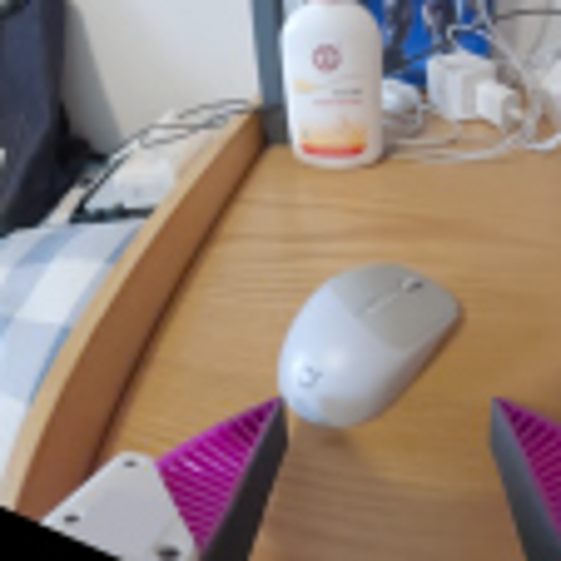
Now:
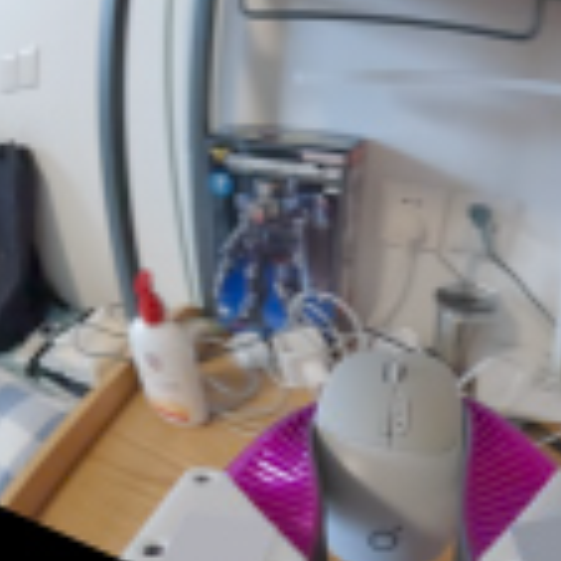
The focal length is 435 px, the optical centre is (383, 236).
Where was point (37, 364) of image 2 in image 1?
[83, 211]
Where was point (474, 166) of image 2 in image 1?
out of view
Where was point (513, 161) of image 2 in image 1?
out of view
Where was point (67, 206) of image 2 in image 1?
[107, 25]
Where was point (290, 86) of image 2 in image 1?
out of view
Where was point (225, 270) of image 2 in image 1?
hidden
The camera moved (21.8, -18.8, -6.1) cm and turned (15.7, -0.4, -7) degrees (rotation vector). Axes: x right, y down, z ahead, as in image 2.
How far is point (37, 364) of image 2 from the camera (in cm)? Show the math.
Match in image 1: (83, 211)
Lens distortion: too large to triangulate
Depth ≈ 59.7 cm
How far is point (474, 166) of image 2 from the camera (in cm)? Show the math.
Match in image 1: out of view, so can't triangulate
Depth ≈ 54.6 cm
